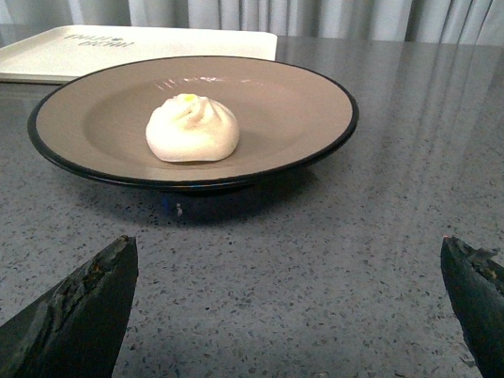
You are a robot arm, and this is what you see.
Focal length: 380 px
> Is a finger opening of 7.8 centimeters too small for the single bun?
No
> As the image shows it, is the single bun left or right of the black-rimmed plate at (279, 102)?
Left
